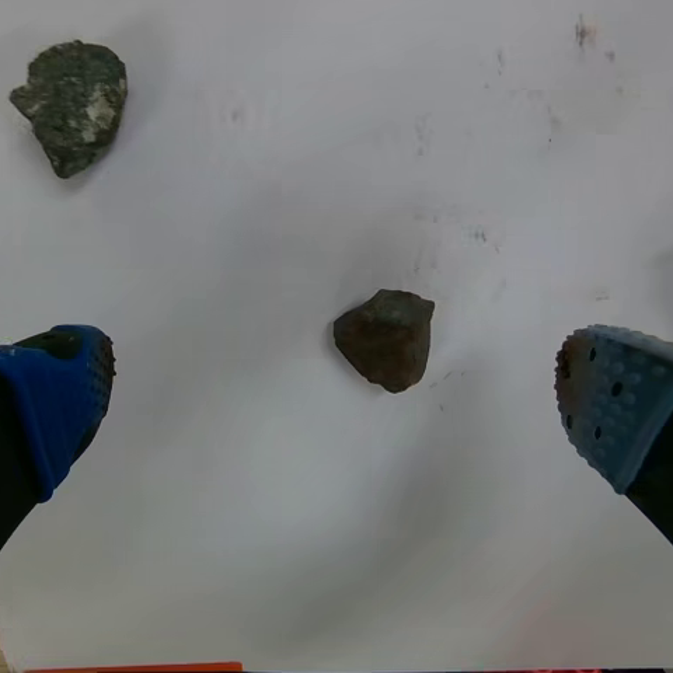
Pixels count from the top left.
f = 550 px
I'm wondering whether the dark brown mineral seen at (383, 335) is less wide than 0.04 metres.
yes
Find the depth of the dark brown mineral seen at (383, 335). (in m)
0.13 metres
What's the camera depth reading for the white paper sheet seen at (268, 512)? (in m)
0.17 metres
